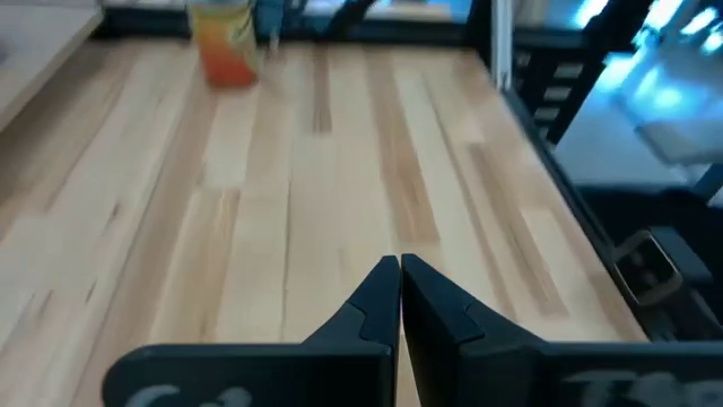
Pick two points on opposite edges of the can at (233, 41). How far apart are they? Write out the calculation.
True size ≈ 6.3 cm
Edges: (197, 45), (254, 40)
Size in pixels = √((254 − 197)² + (45 − 40)²) = 57 px
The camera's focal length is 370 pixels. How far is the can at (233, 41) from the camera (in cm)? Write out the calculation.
Depth = focal length × true size ÷ size in pixels = 370 × 6.3 ÷ 57 = 40.9 cm
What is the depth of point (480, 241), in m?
0.327
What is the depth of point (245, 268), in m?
0.289
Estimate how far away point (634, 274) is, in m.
0.285
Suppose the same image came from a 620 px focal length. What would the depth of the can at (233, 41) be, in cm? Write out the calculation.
Depth = focal length × true size ÷ size in pixels = 620 × 6.3 ÷ 57 = 68.5 cm
